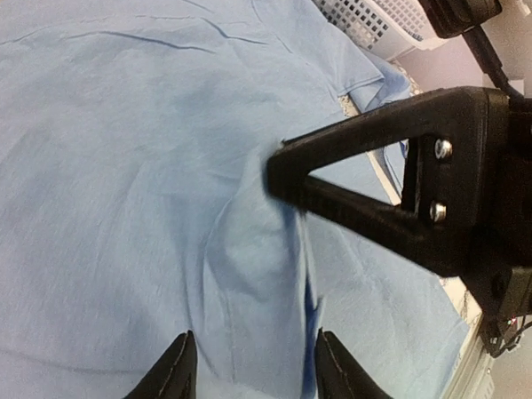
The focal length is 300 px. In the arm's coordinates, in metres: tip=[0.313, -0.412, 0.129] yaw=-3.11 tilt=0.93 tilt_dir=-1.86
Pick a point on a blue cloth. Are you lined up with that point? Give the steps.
Blue cloth: at (132, 100)
Spot straight below the gripper: (192, 334)
Gap right in the picture ~ -0.066 m
Gap up in the picture ~ 0.179 m
Picture right, in the arm's axes = (cos(yaw), sin(yaw)) = (cos(-3.11), sin(-3.11)) = (-1.000, -0.032)
Picture up, in the arm's axes = (-sin(yaw), cos(yaw)) = (0.032, -1.000)
Move = gap right * picture right + gap up * picture up = -0.066 * (-1.000, -0.032) + 0.179 * (0.032, -1.000) = (0.072, -0.177) m
Target = tip + move = (0.313, -0.412) + (0.072, -0.177) = (0.385, -0.589) m
Distance to move = sqrt(0.072**2 + (-0.177)**2) = 0.191 m
Lined up (within 0.02 m)? 0.191 >= 0.02, so no
